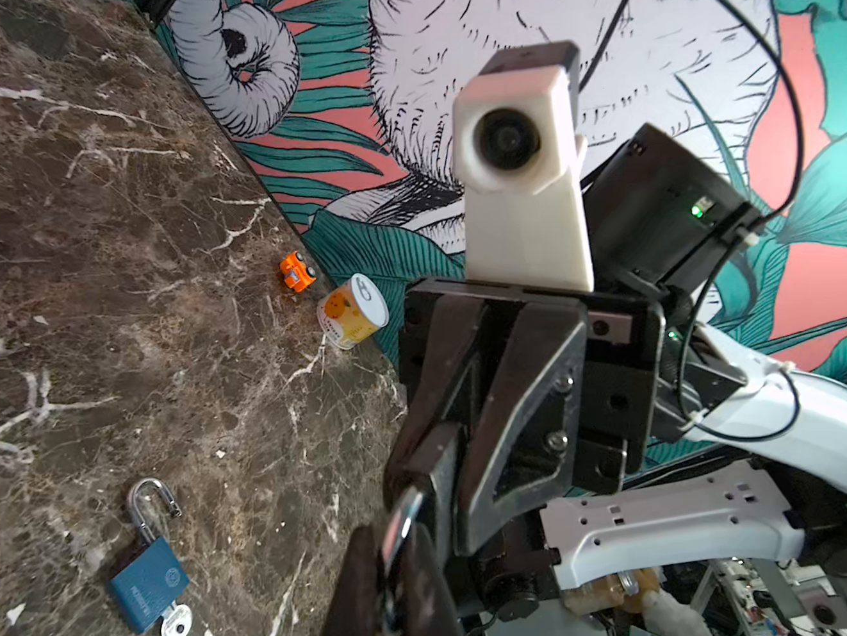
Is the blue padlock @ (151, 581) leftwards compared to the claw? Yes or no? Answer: Yes
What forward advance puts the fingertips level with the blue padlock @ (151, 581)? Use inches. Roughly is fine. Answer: 4 inches
